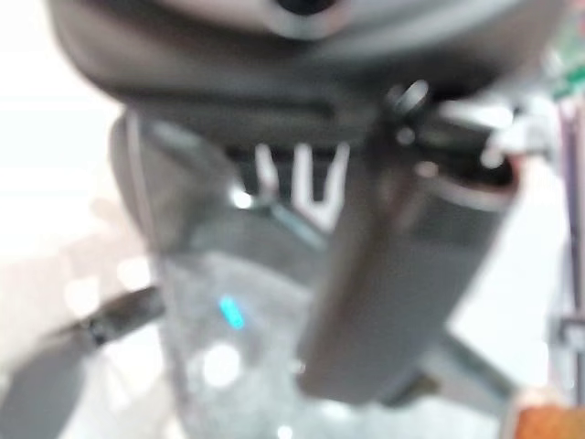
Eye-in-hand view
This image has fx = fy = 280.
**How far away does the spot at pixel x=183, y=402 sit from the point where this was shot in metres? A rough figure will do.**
0.42 m

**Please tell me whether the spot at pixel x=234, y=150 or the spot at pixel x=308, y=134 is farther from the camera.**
The spot at pixel x=234, y=150

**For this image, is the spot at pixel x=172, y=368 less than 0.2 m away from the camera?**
No

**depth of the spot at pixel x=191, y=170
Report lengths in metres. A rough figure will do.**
0.21 m

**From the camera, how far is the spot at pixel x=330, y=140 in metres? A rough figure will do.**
0.07 m

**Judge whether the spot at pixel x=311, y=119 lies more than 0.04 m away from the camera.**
Yes

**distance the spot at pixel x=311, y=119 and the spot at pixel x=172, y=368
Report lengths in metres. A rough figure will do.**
0.48 m

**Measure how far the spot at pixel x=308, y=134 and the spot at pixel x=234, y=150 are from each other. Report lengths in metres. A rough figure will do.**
0.06 m

